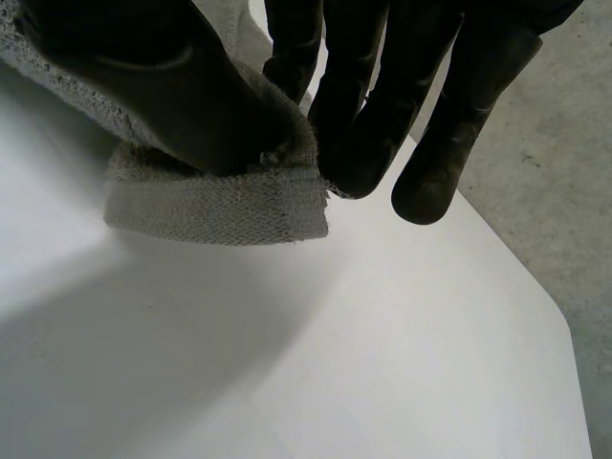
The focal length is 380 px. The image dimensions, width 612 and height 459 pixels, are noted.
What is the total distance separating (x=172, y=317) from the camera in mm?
174

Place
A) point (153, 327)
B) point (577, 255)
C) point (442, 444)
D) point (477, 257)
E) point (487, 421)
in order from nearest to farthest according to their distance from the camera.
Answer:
1. point (153, 327)
2. point (442, 444)
3. point (487, 421)
4. point (477, 257)
5. point (577, 255)

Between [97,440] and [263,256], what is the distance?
0.127m

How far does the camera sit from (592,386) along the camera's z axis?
612 millimetres

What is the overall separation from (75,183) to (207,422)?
0.414ft

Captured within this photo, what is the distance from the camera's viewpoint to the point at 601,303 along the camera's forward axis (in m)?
0.571

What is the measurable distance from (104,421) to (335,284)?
16.3cm

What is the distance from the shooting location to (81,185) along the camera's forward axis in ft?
0.594

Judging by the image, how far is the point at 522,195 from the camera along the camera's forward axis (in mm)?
578

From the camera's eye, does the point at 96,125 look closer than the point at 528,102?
Yes

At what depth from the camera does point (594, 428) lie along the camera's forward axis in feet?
2.080

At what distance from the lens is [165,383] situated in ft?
0.513

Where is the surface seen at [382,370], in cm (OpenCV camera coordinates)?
(5.3, 9.5, 24.6)

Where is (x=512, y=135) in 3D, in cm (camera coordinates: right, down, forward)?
(31.3, -13.6, 56.0)

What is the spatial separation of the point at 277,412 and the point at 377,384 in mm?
80

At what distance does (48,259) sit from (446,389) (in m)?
0.268

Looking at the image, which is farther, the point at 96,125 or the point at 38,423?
the point at 96,125

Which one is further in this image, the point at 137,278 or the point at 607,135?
the point at 607,135

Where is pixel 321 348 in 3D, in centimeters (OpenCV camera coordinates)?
(1.1, 7.2, 22.3)

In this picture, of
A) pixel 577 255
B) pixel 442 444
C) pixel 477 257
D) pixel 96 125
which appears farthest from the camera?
pixel 577 255

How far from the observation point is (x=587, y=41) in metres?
0.486

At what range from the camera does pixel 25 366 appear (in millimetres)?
131

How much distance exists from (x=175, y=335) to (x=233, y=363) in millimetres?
32
